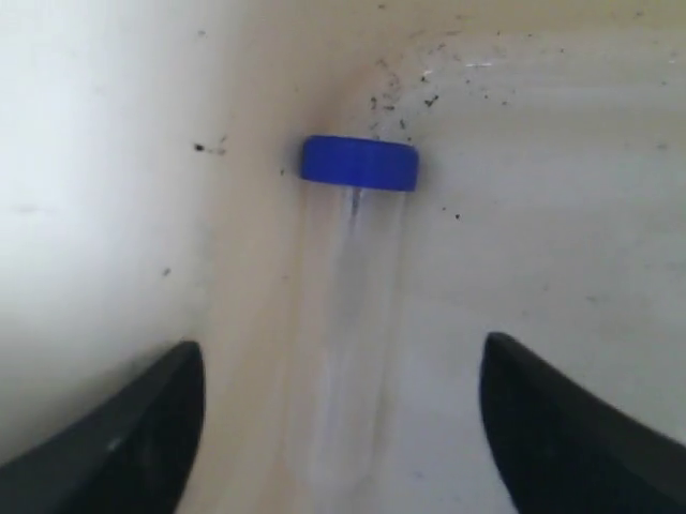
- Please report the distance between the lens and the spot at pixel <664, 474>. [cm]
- 6.6 centimetres.
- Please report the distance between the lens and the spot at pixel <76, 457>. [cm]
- 7.2 centimetres.
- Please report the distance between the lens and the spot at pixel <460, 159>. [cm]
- 15.8 centimetres.
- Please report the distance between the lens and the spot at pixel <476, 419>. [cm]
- 15.0 centimetres.
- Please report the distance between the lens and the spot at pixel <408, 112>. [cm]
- 16.1 centimetres.
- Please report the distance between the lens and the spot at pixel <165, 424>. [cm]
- 10.0 centimetres.
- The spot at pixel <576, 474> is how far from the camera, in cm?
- 7.8 centimetres.
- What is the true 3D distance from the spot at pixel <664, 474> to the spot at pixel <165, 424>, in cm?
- 8.1 centimetres.
